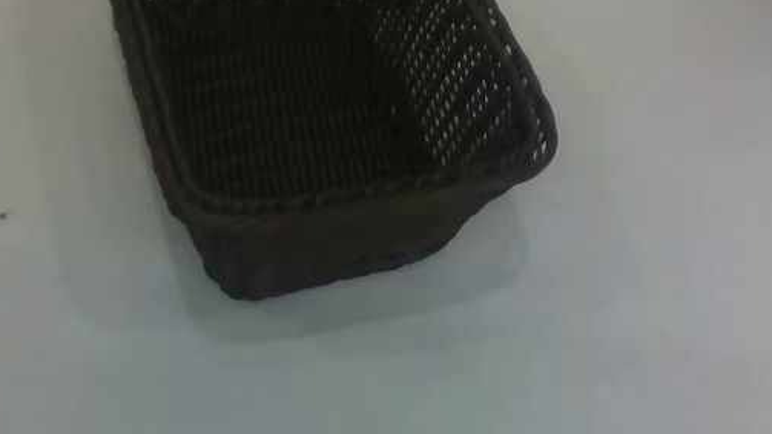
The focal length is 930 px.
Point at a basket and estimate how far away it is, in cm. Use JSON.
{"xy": [333, 114], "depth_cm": 58.6}
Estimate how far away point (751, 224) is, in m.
0.56
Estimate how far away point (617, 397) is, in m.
0.49
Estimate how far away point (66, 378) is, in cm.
49.3
